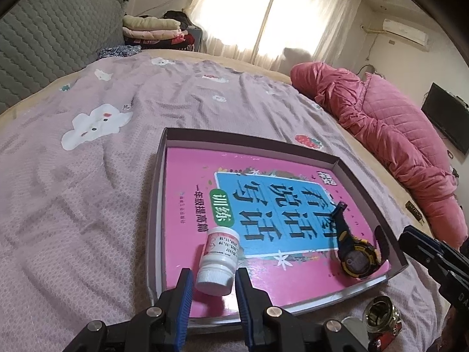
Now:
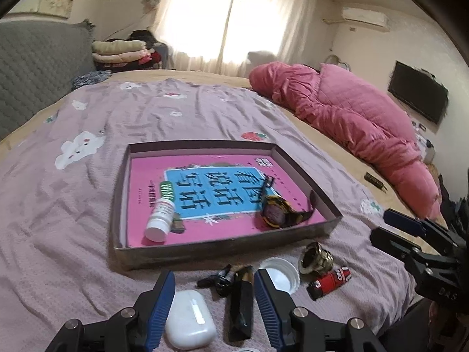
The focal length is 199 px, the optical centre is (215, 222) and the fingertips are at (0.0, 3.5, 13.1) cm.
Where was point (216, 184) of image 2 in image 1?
[284, 204]
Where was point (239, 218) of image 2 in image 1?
[315, 260]
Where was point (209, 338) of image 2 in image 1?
out of view
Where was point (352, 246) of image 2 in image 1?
[406, 295]
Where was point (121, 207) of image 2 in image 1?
[156, 225]
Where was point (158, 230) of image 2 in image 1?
[221, 287]
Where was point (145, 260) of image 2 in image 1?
[200, 328]
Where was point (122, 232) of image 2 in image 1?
[157, 271]
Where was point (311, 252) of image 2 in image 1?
[381, 308]
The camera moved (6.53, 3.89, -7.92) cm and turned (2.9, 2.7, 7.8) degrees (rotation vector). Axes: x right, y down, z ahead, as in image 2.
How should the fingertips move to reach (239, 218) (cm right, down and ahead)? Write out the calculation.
Same point in image 1: (315, 260)
Lens distortion: too large to triangulate
Depth by eye ≈ 26.2 cm
Right of the camera = (x − centre x) × depth / focal length = (239 − 215) × 26.2 / 199 = 3.2 cm
Down from the camera = (y − centre y) × depth / focal length = (218 − 222) × 26.2 / 199 = -0.5 cm
From the fingertips = (right, down, depth) − fingertips = (3.2, -0.5, 26.2) − (0.0, 3.5, 13.1) = (3.2, -4.0, 13.1) cm
Between the fingers? no
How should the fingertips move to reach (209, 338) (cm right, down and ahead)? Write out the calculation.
Same point in image 1: out of view, so can't triangulate
Depth by eye ≈ 15.3 cm
Right of the camera ≈ -0.5 cm
Down from the camera ≈ 10.1 cm
From the fingertips = (right, down, depth) − fingertips = (-0.5, 10.1, 15.3) − (0.0, 3.5, 13.1) = (-0.5, 6.6, 2.2) cm
Between the fingers? no
